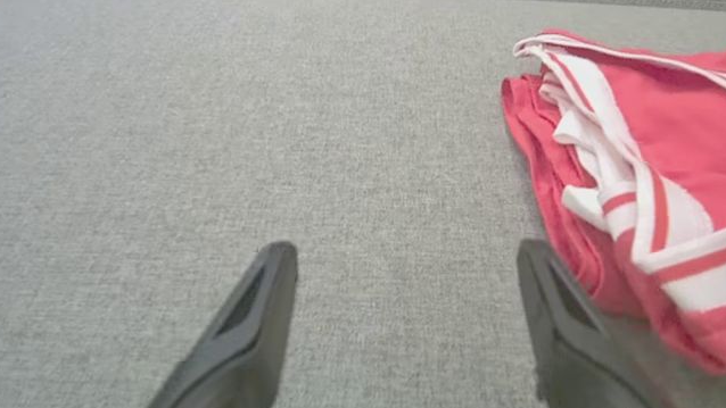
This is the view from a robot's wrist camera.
- Which sits in front relative to the camera, pixel (194, 244) or pixel (279, 264)?
A. pixel (279, 264)
B. pixel (194, 244)
- A. pixel (279, 264)
- Depth-wise, pixel (453, 121) or pixel (419, 367): which comes first?
A. pixel (419, 367)
B. pixel (453, 121)
- A. pixel (419, 367)
- Please compute the straight-line distance between pixel (453, 121) and pixel (122, 217).
A. 20 centimetres
B. 14 centimetres
C. 9 centimetres
D. 6 centimetres
- B. 14 centimetres
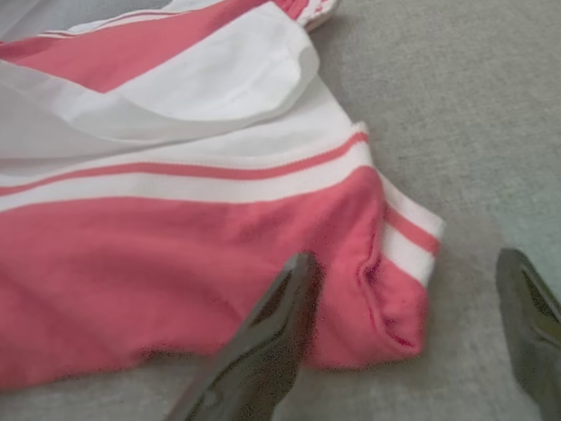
- Which sits in front relative to the camera, pixel (202, 398) or the garment at pixel (91, 230)?
A. the garment at pixel (91, 230)
B. pixel (202, 398)
- B. pixel (202, 398)
- Depth-wise, pixel (202, 415) or pixel (51, 364): which comes first?
A. pixel (51, 364)
B. pixel (202, 415)
- B. pixel (202, 415)
- Please compute the straight-line distance between the garment at pixel (91, 230) and pixel (202, 398).
A. 2 centimetres
B. 11 centimetres
C. 3 centimetres
D. 6 centimetres
- D. 6 centimetres
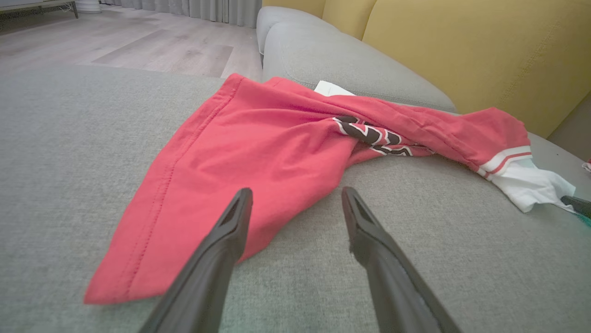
- Which sits in front relative to the camera, pixel (330, 164) or the red hem at pixel (155, 206)?
A. the red hem at pixel (155, 206)
B. pixel (330, 164)
- A. the red hem at pixel (155, 206)
- Depth-wise, pixel (141, 21) or pixel (543, 255): which comes first?
A. pixel (543, 255)
B. pixel (141, 21)
- A. pixel (543, 255)
- Please compute the straight-line distance between the red hem at pixel (155, 206) and pixel (141, 21).
A. 442 centimetres
B. 297 centimetres
- B. 297 centimetres
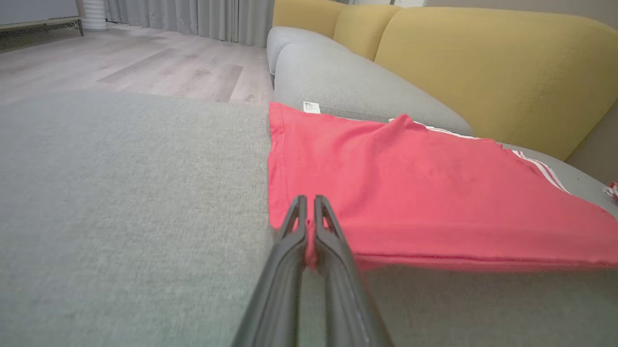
- Which sits in front relative to the camera, pixel (104, 178) or pixel (307, 304)?
A. pixel (307, 304)
B. pixel (104, 178)
- A. pixel (307, 304)
- Depth-wise, the red cloth at pixel (411, 202) or pixel (148, 28): which comes first?
A. pixel (148, 28)
B. the red cloth at pixel (411, 202)
- B. the red cloth at pixel (411, 202)
- Please compute the straight-line distance between pixel (353, 279) and the red cloth at pixel (411, 202).
A. 3 centimetres
B. 5 centimetres
C. 17 centimetres
D. 9 centimetres
- C. 17 centimetres
